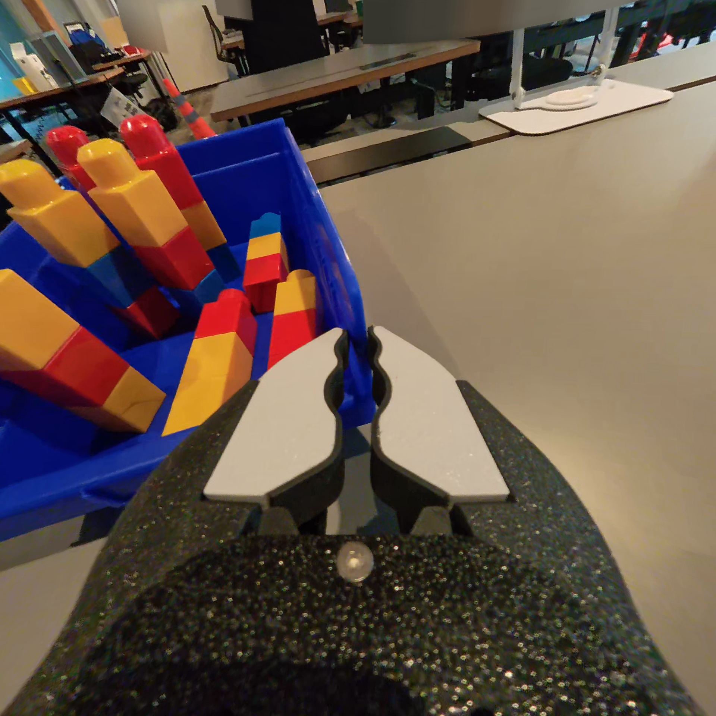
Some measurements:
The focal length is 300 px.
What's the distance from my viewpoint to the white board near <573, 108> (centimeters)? 44.4
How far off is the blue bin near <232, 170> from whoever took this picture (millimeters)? 293
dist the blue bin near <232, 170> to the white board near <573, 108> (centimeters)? 50.2
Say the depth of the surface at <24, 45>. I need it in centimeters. 258.9
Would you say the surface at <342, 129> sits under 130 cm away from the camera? no
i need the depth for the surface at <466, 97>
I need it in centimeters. 197.5
